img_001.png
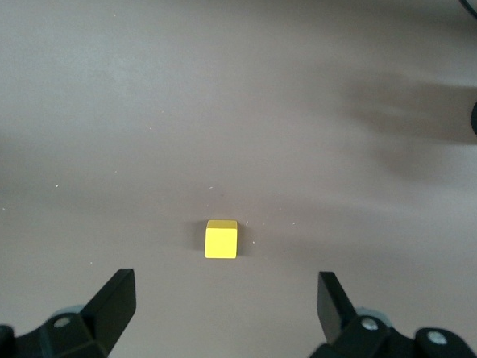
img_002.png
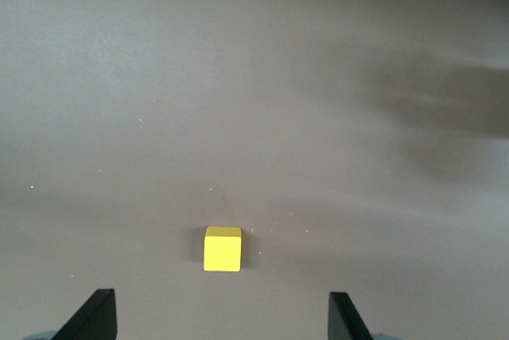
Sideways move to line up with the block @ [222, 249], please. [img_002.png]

left by 0.9 inches

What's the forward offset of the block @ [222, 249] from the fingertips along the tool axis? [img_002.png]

12.5 inches

